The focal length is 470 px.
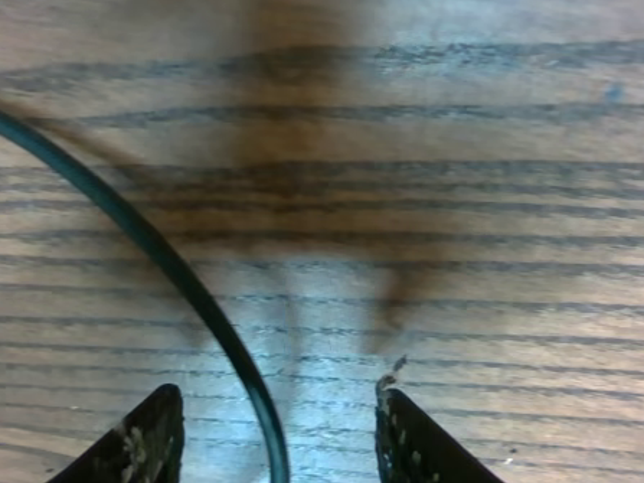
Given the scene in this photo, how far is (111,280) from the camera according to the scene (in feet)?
0.331

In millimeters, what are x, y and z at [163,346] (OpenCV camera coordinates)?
(-37, 25, 107)

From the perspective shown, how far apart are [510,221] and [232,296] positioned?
0.200 ft

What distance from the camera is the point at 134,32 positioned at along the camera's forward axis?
0.276 feet

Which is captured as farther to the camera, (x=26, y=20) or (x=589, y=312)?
(x=589, y=312)

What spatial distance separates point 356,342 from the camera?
0.354 ft

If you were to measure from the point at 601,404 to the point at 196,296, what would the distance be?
99 millimetres

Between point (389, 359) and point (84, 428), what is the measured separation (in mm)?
79

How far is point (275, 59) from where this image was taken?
0.087m

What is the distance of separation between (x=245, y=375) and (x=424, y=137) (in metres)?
0.066

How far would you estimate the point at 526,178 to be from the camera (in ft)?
0.316

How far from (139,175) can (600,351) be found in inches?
4.28

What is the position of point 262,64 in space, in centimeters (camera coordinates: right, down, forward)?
(-1.1, -3.3, 8.7)

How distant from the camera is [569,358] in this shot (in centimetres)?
11.1

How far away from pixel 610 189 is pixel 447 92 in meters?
0.039

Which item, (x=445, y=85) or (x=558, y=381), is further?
(x=558, y=381)

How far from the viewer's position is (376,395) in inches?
4.46

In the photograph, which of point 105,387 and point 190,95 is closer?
point 190,95

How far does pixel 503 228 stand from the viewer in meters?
0.100

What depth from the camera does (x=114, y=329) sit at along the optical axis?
105 millimetres

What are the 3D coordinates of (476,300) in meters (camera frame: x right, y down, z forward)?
(0.033, 0.013, 0.105)
